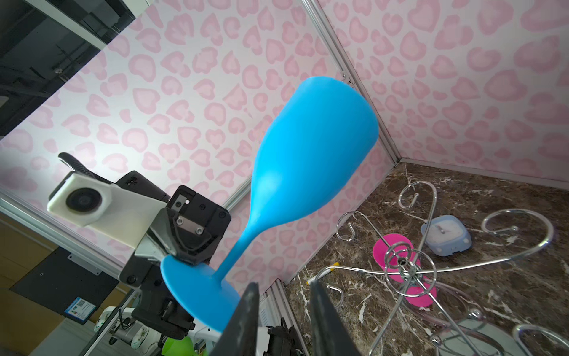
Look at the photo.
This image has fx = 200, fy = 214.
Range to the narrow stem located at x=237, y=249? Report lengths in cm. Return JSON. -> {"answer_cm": 15.5}
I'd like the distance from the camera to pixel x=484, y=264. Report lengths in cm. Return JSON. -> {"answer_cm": 45.1}
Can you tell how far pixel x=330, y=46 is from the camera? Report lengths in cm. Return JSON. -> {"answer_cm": 71.5}
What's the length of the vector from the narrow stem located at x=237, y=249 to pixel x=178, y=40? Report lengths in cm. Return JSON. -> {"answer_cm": 69.0}
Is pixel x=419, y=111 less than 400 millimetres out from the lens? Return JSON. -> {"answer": false}
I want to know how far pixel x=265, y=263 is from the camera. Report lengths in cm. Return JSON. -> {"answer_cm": 84.1}
